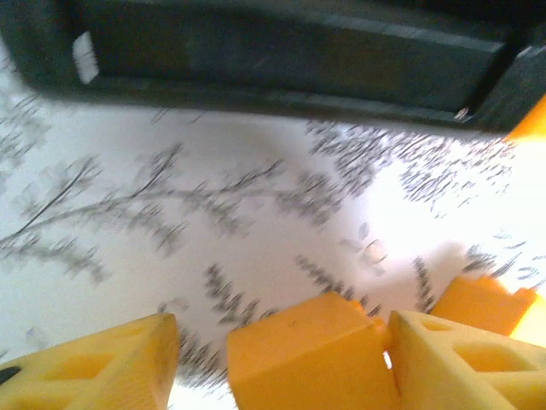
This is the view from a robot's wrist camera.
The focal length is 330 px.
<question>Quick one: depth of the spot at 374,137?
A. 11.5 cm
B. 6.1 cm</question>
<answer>A. 11.5 cm</answer>
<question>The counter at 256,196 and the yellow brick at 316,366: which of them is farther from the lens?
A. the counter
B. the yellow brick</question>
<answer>A. the counter</answer>
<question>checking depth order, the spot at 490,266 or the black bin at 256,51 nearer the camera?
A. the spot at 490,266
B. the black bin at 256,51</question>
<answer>B. the black bin at 256,51</answer>
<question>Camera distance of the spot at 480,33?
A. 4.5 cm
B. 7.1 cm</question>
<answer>B. 7.1 cm</answer>
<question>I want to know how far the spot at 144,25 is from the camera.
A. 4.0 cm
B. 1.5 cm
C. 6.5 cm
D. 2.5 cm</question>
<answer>C. 6.5 cm</answer>
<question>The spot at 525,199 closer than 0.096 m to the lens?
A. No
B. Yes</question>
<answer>A. No</answer>
